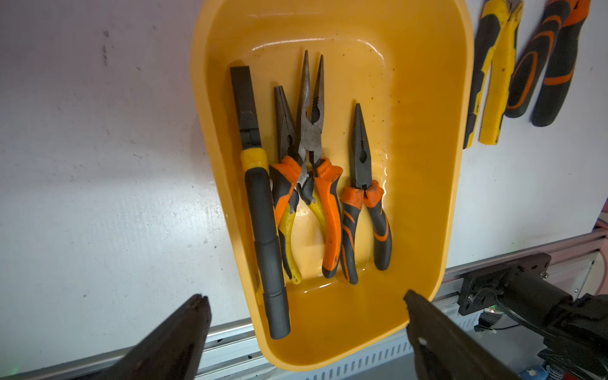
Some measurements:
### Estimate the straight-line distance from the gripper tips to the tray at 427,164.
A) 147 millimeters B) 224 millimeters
A) 147 millimeters

